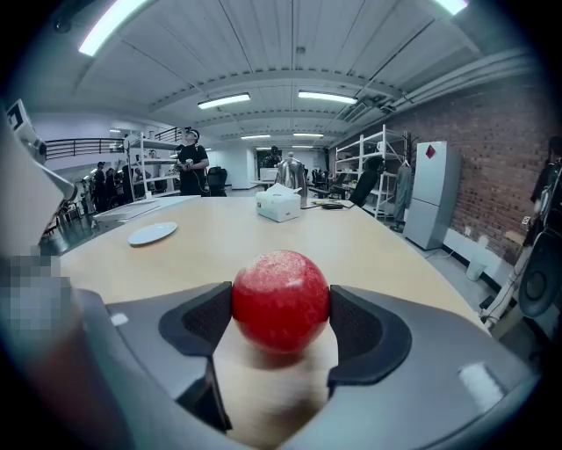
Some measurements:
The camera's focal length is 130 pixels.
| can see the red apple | True |
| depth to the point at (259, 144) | 4.76 m |
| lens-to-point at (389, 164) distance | 2.49 m |
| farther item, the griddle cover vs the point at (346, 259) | Not found |
